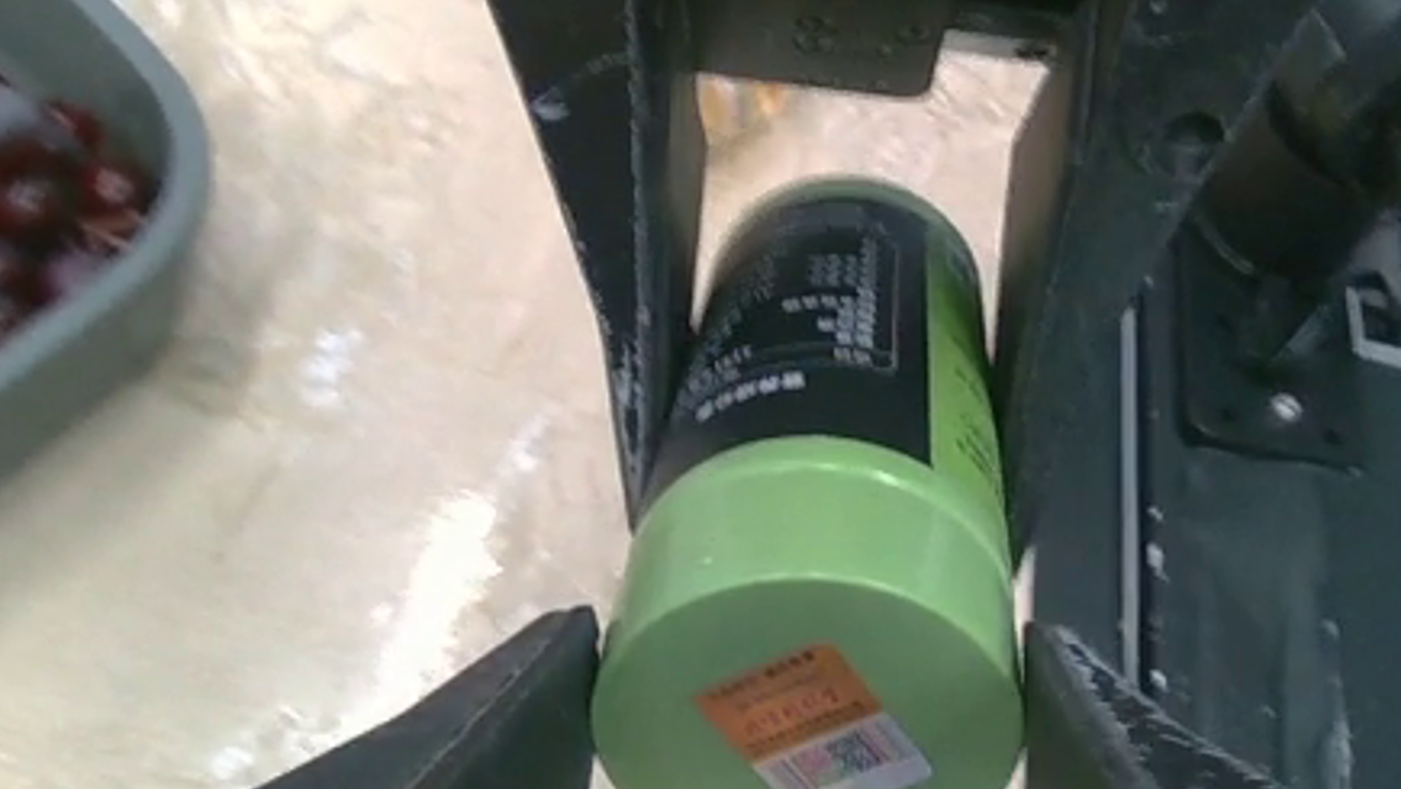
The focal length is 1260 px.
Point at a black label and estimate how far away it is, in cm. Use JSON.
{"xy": [810, 349], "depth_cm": 16.1}
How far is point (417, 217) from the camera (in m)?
0.410
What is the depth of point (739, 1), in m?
0.184
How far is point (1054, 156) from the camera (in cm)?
16.6
